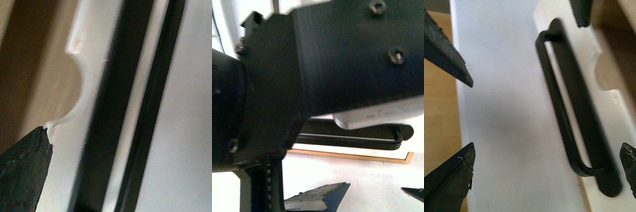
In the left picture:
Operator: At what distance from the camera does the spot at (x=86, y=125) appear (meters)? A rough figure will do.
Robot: Around 0.19 meters.
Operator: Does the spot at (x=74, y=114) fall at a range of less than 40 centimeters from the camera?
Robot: Yes
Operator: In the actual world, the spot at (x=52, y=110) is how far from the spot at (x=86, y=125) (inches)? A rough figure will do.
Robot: Best guess: 5 inches.
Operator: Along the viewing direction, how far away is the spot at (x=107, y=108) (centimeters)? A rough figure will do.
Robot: It's roughly 19 centimeters from the lens.
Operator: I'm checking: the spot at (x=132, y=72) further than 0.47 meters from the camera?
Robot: No
